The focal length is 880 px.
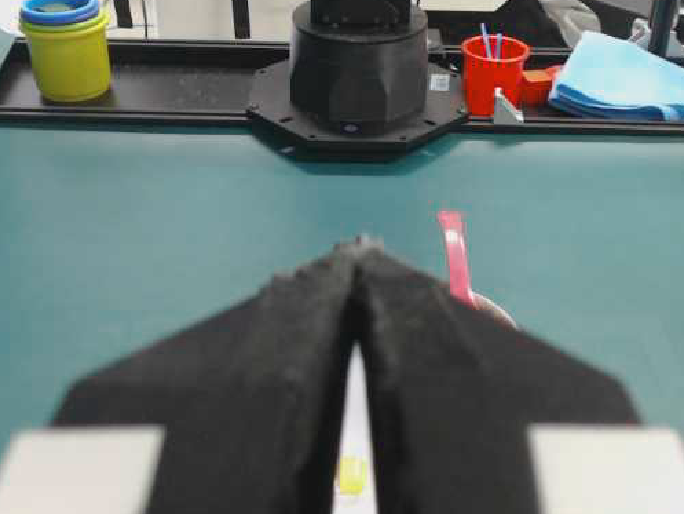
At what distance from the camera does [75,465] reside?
0.199 ft

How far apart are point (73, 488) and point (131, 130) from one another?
0.777 metres

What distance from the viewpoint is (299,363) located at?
0.240 feet

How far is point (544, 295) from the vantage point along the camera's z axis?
0.610 metres

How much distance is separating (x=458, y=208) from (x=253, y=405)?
0.646 meters

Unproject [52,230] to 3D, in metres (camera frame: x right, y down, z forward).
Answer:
(-0.219, -0.020, 0.665)

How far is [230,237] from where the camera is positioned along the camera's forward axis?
66.1cm

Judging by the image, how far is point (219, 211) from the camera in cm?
69.1

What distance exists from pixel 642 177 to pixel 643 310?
191 mm

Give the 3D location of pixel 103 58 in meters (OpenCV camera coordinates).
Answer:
(-0.231, -0.192, 0.846)

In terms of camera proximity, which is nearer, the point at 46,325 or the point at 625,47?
the point at 46,325

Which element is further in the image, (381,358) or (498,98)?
(498,98)

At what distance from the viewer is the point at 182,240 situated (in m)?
0.657

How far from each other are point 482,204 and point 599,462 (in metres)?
0.656

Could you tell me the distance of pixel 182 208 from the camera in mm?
695

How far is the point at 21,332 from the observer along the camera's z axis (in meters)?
0.570

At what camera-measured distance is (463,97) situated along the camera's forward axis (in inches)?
33.38

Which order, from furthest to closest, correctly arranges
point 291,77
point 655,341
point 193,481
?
point 291,77 → point 655,341 → point 193,481

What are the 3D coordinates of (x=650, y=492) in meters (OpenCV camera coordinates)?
(0.020, 0.015, 0.057)

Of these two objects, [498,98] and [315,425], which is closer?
[315,425]

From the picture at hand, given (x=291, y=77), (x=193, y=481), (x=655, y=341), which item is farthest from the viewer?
(x=291, y=77)

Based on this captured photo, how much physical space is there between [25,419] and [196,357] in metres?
0.476

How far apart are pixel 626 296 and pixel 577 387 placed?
0.573 meters
